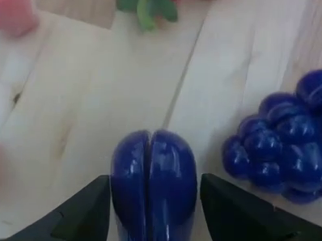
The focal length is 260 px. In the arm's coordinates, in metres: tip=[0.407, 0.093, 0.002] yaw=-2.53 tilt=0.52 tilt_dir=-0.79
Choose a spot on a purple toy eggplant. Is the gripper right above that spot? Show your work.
Purple toy eggplant: pixel (153, 193)
Where the gripper would land: (156, 183)
Offset right in the image: about -0.001 m
Offset up in the image: about -0.003 m
Image right, in the arm's axes = (cos(yaw), sin(yaw)) = (cos(-2.53), sin(-2.53)) = (-0.819, -0.574)
Image up, in the arm's axes = (-sin(yaw), cos(yaw)) = (0.574, -0.819)
Move = offset right * image right + offset up * image up = -0.001 * (-0.819, -0.574) + (-0.003) * (0.574, -0.819) = (-0.001, 0.003) m
Target = tip + move = (0.407, 0.093) + (-0.001, 0.003) = (0.406, 0.096) m
Distance to move = sqrt((-0.001)^2 + 0.003^2) = 0.003 m
Lined up (within 0.02 m)? 0.003 < 0.02, so yes
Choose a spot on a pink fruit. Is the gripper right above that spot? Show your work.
Pink fruit: pixel (1, 10)
Where the gripper would land: (156, 183)
Offset right in the image: about -0.069 m
Offset up in the image: about 0.077 m
Image right, in the arm's axes = (cos(yaw), sin(yaw)) = (cos(-2.53), sin(-2.53)) = (-0.819, -0.574)
Image up, in the arm's axes = (-sin(yaw), cos(yaw)) = (0.574, -0.819)
Move = offset right * image right + offset up * image up = -0.069 * (-0.819, -0.574) + 0.077 * (0.574, -0.819) = (0.101, -0.023) m
Target = tip + move = (0.407, 0.093) + (0.101, -0.023) = (0.508, 0.070) m
Distance to move = sqrt(0.101^2 + (-0.023)^2) = 0.104 m
Lined up (within 0.02 m)? 0.104 >= 0.02, so no
